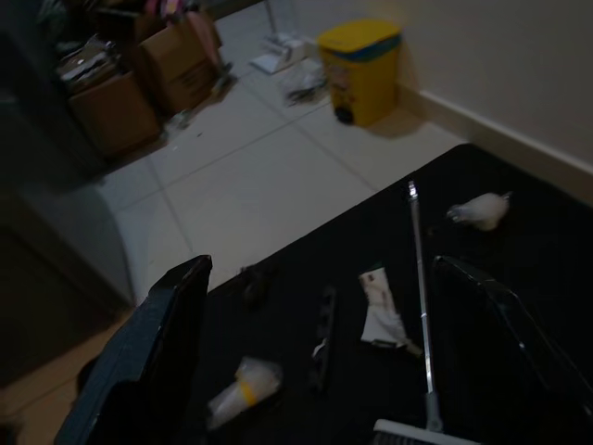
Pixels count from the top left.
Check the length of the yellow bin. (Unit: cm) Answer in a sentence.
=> Tip to tip, the yellow bin measures about 26.9 centimetres.
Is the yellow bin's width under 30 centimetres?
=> Yes.
